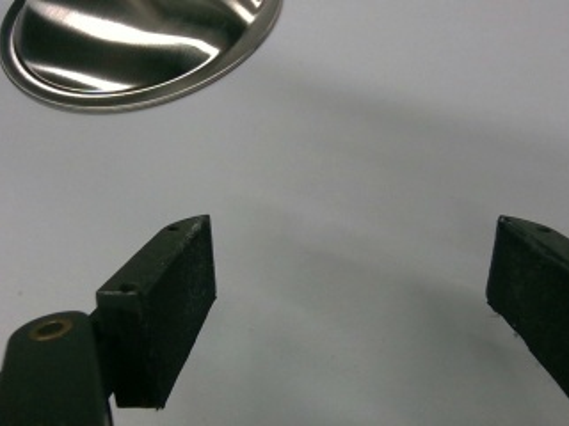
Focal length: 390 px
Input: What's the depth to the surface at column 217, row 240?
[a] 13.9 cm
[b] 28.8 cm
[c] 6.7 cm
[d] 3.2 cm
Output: a
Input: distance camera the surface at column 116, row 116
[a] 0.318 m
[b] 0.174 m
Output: b
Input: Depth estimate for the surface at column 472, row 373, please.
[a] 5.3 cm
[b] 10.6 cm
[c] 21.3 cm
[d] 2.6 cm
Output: b
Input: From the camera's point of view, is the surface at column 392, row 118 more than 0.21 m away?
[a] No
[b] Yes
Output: a
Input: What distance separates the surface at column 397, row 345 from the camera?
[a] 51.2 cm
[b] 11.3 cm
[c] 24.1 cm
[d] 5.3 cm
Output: b
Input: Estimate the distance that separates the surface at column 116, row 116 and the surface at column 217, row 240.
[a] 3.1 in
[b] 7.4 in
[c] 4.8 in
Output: a
